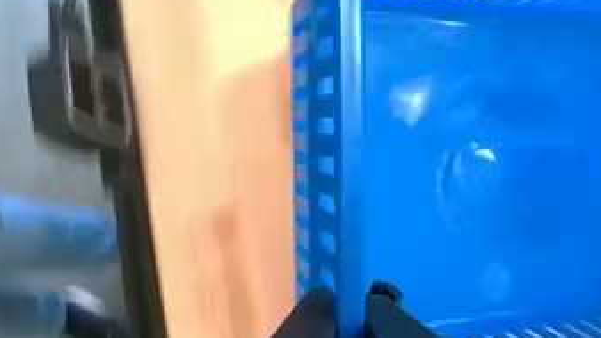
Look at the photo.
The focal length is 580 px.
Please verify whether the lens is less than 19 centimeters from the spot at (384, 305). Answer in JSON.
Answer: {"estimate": true}
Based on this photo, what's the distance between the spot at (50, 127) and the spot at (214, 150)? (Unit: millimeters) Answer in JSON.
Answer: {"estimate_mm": 82}
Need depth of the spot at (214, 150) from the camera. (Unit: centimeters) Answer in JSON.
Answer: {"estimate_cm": 30.7}
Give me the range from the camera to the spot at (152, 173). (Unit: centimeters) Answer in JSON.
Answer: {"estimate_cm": 31.7}
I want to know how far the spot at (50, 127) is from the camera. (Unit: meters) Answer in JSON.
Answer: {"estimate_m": 0.278}
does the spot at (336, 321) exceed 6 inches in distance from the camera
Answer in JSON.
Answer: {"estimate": false}
